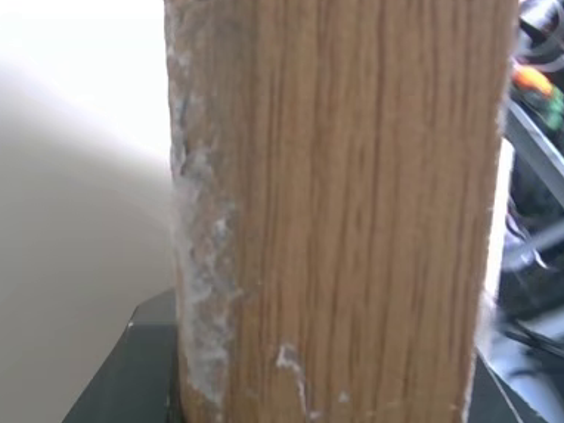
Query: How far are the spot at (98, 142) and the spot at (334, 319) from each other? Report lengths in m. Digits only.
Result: 0.109
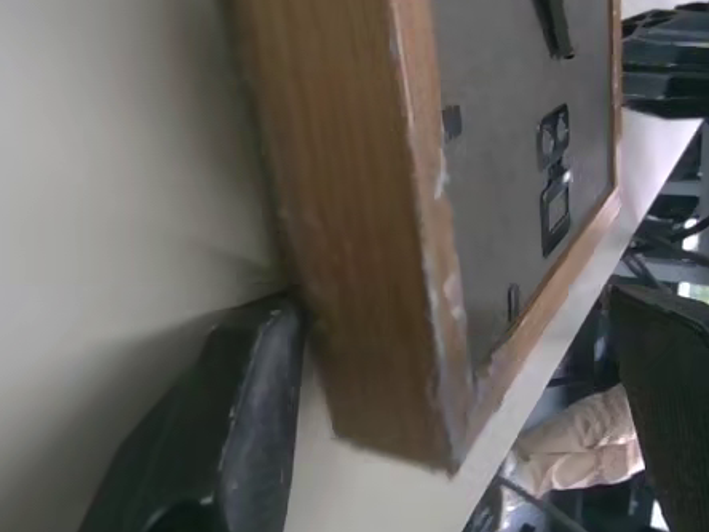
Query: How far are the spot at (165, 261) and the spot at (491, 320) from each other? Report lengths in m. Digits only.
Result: 0.057
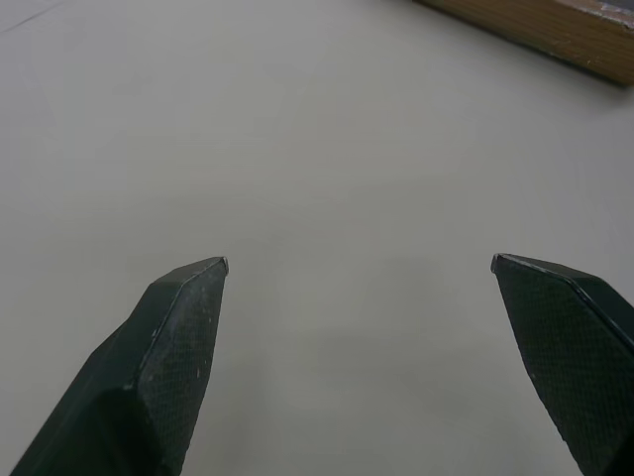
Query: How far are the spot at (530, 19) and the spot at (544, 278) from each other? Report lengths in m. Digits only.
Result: 0.172
